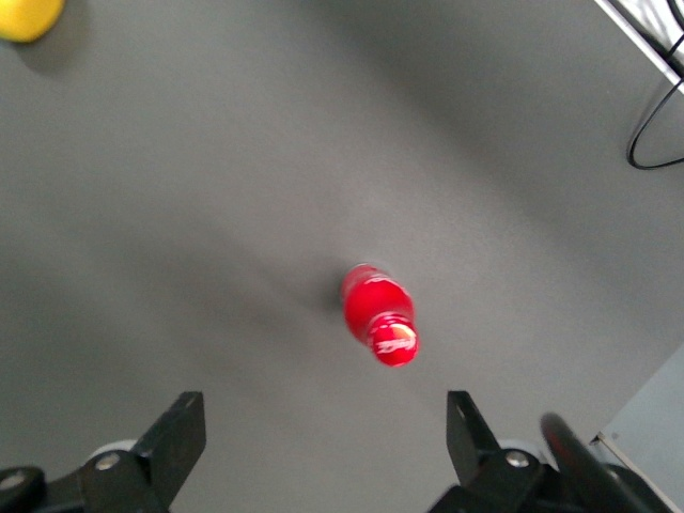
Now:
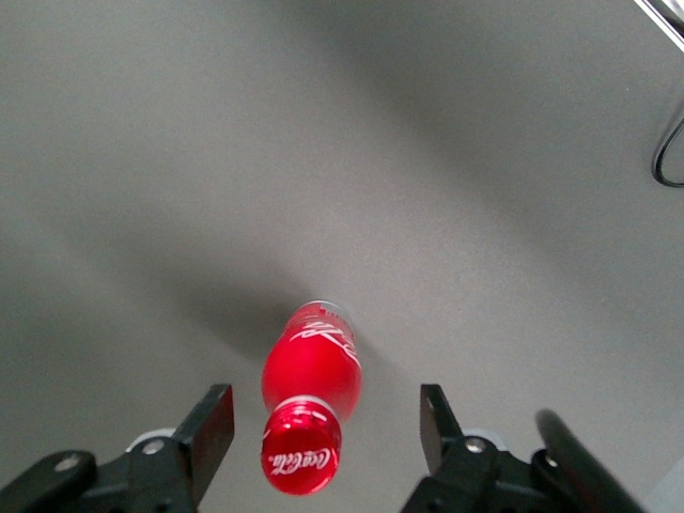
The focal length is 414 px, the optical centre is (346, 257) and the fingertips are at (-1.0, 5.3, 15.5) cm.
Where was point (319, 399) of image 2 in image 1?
[396, 312]
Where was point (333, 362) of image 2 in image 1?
[397, 293]
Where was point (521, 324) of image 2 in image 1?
[523, 279]
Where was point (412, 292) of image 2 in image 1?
[438, 255]
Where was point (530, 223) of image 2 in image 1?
[530, 200]
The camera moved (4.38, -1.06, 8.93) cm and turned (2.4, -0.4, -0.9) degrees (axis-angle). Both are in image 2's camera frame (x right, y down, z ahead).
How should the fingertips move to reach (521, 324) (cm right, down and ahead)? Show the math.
Match in image 1: (523, 279)
Lens distortion: small
With the camera's turn undone = (523, 279) rotated by (-2.4, 0.4, 0.9) degrees = (527, 299)
Shift in y = 299 - 324 = -25 px
Pixels from centre = 299 - 257 = 42 px
Depth = (focal length * move down - pixels from centre * move ahead) / shift = (414 * (-1.06) - 42 * 8.93) / (-25) = (-438.84 - 375.06) / (-25) = -813.9 / (-25) = 32.6 cm
Right of the camera = (x - centre x) * depth / focal length = (521 - 346) * 32.6 / 414 = 13.8 cm
Down from the camera = (y - centre y) * depth / focal length = (324 - 257) * 32.6 / 414 = 5.3 cm
Offset = (right, down, depth) - fingertips = (13.8, 5.3, 32.6) - (-1.0, 5.3, 15.5) = (14.8, 0.0, 17.1) cm
Between the fingers? no
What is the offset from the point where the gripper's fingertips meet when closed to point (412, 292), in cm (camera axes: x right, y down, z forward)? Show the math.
Match in image 1: (438, 255)
Lens distortion: small
With the camera's turn undone = (438, 255) rotated by (-2.4, 0.4, 0.9) degrees = (441, 274)
Shift in x = 441 - 412 = 29 px
Pixels from centre = 441 - 346 = 95 px
Depth = (focal length * move right - pixels from centre * move ahead) / shift = (414 * 4.38 - 95 * 8.93) / 29 = (1813.32 - 848.35) / 29 = 964.97 / 29 = 33.3 cm
Right of the camera = (x - centre x) * depth / focal length = (412 - 346) * 33.3 / 414 = 5.3 cm
Down from the camera = (y - centre y) * depth / focal length = (292 - 257) * 33.3 / 414 = 2.8 cm
Offset = (right, down, depth) - fingertips = (5.3, 2.8, 33.3) - (-1.0, 5.3, 15.5) = (6.3, -2.5, 17.8) cm
Between the fingers? no
